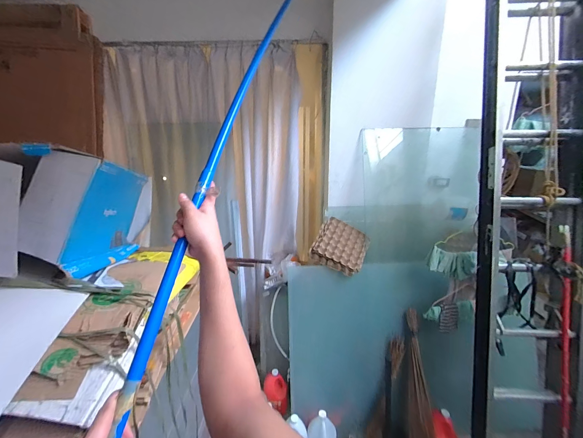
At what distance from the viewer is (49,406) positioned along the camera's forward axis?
1.628 ft

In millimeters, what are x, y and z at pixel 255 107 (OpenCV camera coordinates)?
(-238, -746, 1717)

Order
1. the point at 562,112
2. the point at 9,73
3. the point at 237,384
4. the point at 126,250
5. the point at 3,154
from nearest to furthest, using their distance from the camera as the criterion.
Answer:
the point at 237,384, the point at 3,154, the point at 126,250, the point at 562,112, the point at 9,73

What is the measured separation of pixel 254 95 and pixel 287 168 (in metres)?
0.53

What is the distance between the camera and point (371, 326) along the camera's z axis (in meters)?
1.69

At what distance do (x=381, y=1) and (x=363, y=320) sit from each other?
195.9cm

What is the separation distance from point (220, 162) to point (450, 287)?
64.72 inches

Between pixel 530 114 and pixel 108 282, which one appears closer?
pixel 108 282

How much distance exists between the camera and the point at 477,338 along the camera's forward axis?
1282 mm

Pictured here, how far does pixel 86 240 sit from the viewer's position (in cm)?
76.4

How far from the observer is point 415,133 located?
5.531 feet

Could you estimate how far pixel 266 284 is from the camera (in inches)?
64.17

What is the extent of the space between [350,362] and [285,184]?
4.183 ft

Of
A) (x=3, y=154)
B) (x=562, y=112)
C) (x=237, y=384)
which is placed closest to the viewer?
(x=237, y=384)

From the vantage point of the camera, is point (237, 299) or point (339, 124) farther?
point (237, 299)

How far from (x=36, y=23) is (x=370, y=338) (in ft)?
9.07

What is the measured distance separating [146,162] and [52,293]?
1378mm

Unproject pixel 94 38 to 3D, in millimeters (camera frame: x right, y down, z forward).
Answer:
(-1100, -1006, 1430)

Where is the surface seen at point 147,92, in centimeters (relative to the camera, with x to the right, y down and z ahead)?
(-95.9, -84.1, 170.5)

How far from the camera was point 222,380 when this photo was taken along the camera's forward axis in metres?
0.37

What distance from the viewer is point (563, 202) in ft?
3.62

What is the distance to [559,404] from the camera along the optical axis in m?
1.19

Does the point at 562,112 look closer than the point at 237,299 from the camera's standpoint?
Yes
